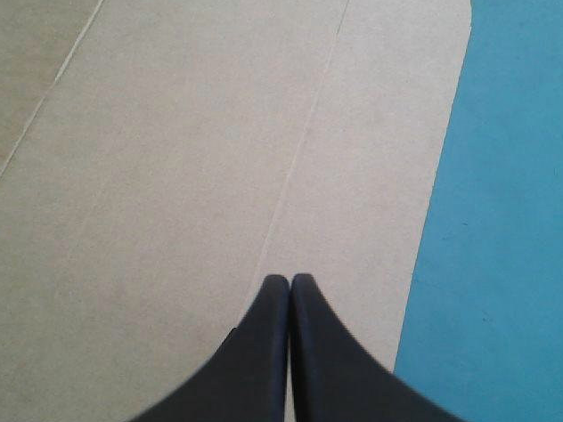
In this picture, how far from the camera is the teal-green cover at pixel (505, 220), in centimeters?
About 31.2 cm.

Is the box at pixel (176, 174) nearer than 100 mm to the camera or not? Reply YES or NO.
NO.

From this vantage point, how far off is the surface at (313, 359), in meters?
Roughly 0.080 m.

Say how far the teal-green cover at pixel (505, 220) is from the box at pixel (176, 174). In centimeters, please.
Just about 23.3 cm.

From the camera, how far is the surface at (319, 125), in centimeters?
Estimated at 32.3 cm.

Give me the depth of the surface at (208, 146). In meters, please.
The depth is 0.314 m.

